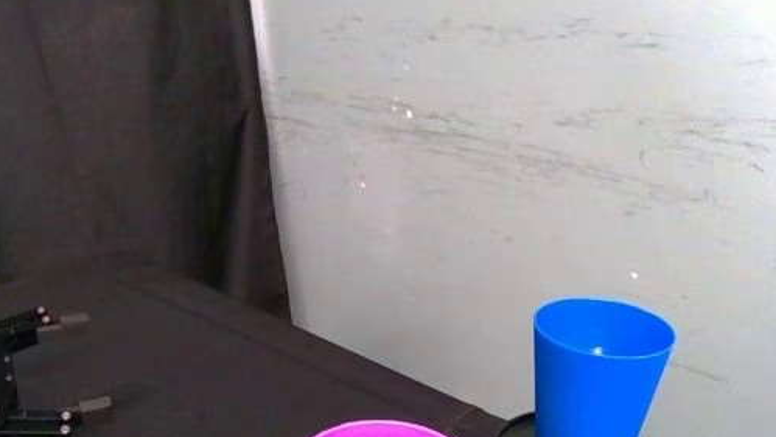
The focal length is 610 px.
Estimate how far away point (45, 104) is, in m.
0.76
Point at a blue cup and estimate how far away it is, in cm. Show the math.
Pixel: (594, 366)
Edges: (535, 395), (653, 395)
Apparent size = 653 - 535 = 118 px
Real size ≈ 5.2 cm
Depth = focal length * real size / apparent size = 610 * 5.2 / 118 = 26.9 cm
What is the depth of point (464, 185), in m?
0.79
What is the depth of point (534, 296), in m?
0.77
